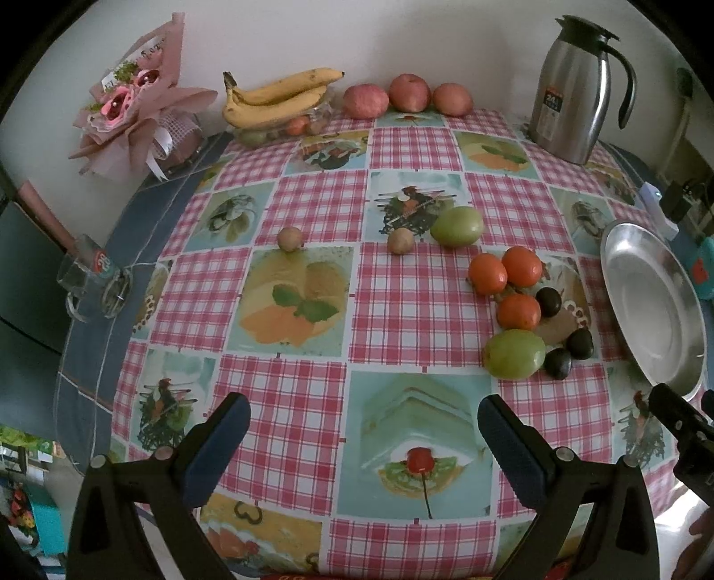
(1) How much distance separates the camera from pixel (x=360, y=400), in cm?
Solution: 19.9
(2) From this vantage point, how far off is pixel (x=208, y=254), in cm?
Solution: 28.7
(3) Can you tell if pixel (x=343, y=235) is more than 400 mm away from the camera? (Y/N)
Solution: N
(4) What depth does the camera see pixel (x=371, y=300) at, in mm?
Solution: 236
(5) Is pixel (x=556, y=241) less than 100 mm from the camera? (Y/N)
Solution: N
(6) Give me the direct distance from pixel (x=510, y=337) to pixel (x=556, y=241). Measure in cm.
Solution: 15.8
